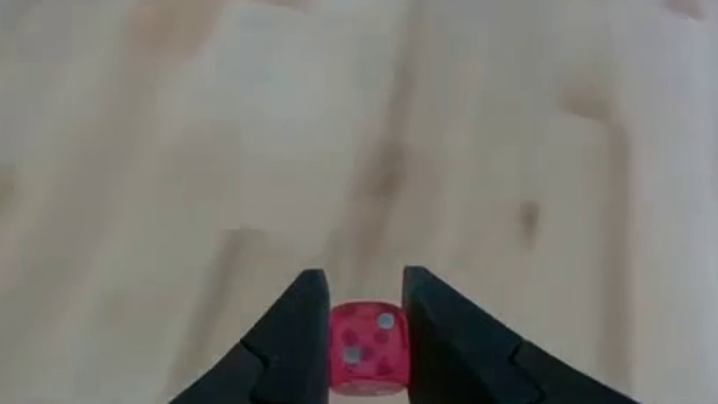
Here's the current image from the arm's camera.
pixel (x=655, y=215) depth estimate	277 mm
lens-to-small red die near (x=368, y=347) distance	94 mm
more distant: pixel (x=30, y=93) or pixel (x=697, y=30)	Pixel (x=697, y=30)
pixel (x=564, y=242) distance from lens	262 mm
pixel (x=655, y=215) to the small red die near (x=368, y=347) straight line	230 mm
